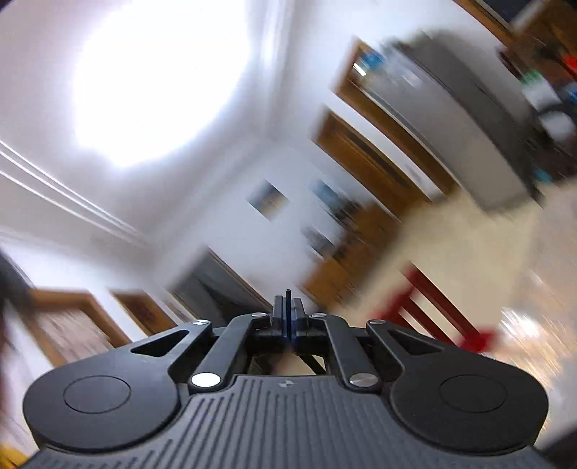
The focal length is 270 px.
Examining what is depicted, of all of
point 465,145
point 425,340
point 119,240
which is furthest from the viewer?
point 119,240

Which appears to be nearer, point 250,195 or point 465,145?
point 465,145

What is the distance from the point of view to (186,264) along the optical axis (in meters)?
3.63

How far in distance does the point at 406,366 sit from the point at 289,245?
380.3 centimetres

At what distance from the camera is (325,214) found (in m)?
4.02

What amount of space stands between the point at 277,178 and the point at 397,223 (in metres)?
1.95

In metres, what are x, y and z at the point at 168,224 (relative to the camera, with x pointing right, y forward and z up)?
(-1.736, 3.685, 0.164)

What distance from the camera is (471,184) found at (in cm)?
176.0

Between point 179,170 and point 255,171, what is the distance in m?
1.34

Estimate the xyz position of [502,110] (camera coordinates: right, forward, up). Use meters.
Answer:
(1.615, 1.358, 0.934)

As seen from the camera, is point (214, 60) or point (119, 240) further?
point (119, 240)

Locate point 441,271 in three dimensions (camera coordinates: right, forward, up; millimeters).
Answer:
(1262, 1925, -297)

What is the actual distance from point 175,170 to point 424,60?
2847 mm

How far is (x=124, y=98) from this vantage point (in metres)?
1.58

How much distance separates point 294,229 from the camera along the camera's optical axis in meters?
3.93

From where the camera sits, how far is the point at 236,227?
3.86m

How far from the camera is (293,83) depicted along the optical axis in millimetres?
3106

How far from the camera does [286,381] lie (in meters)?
0.06

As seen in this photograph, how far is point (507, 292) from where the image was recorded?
111.8cm

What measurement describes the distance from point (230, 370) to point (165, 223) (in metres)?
4.03

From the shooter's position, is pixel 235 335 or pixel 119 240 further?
pixel 119 240

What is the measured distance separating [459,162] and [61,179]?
3.17 metres

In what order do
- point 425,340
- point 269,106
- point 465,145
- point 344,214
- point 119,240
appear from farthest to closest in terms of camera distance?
point 344,214 → point 269,106 → point 119,240 → point 465,145 → point 425,340
